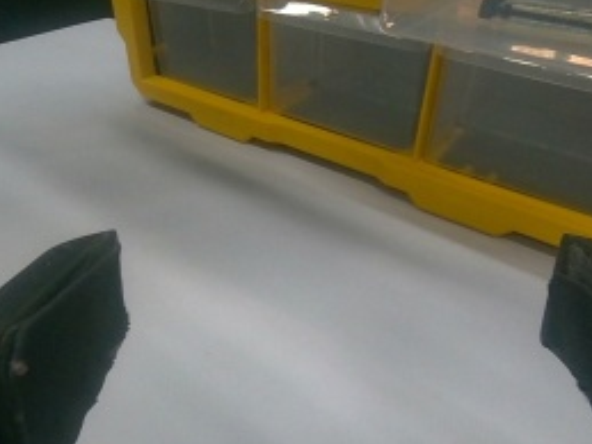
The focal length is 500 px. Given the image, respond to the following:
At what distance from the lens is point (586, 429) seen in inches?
7.46

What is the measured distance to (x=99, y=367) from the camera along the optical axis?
0.083 m

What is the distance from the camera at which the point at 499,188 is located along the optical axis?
28.1 centimetres

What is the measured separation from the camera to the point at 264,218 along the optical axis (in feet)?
0.978

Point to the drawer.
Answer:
(588,42)

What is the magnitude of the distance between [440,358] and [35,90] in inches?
16.83

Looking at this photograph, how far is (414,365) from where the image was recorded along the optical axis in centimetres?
21.3

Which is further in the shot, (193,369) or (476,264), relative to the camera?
(476,264)

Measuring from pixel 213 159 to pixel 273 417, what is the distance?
210mm

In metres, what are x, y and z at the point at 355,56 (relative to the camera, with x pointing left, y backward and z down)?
(-0.035, -0.299, -0.099)

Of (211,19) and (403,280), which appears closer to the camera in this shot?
(403,280)

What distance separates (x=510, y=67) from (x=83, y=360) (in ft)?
0.769

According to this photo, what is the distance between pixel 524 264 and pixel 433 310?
6.7 cm

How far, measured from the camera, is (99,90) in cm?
45.7

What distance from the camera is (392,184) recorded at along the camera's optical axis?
31.4cm

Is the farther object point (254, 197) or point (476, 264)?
point (254, 197)

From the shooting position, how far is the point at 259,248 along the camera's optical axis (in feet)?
0.902

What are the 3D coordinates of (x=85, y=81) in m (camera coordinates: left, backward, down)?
(0.203, -0.475, -0.135)
